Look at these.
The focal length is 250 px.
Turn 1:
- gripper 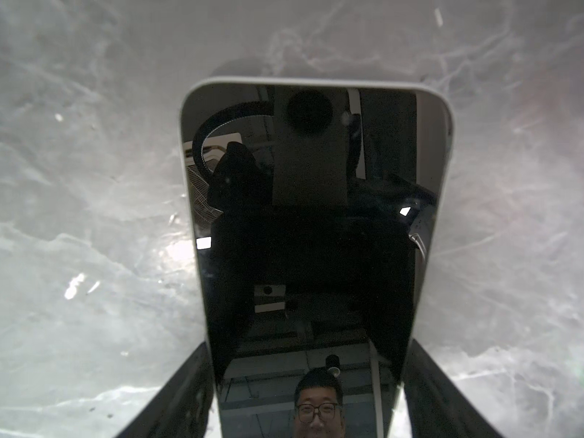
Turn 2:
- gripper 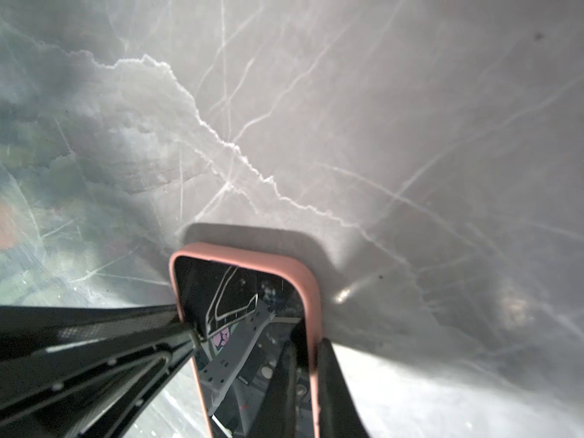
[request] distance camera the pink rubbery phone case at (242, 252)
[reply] 106 millimeters
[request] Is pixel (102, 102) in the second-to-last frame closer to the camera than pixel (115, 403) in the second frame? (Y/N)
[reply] Y
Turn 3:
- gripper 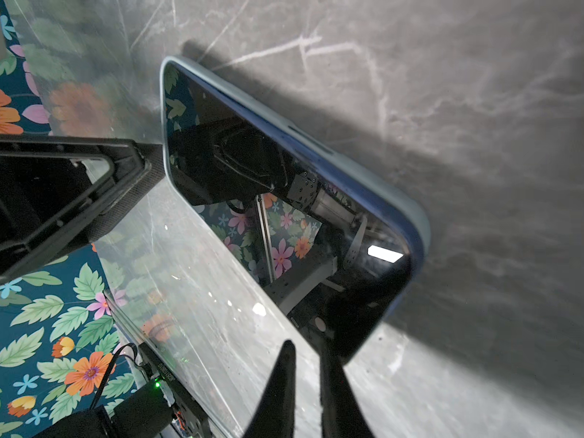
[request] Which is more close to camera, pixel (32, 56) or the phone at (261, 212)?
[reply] The phone at (261, 212)
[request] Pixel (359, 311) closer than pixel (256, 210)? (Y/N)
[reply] Y
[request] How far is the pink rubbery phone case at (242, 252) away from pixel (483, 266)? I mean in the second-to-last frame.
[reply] 85 millimeters
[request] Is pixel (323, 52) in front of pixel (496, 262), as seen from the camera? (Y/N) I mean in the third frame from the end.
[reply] Y
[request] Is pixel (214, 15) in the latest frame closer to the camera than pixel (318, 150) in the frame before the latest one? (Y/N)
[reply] N
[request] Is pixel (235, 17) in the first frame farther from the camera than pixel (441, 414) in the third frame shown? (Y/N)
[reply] N
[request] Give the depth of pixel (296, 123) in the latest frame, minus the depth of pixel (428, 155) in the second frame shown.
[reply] 32 millimeters
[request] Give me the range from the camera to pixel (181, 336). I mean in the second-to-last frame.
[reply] 115 millimeters
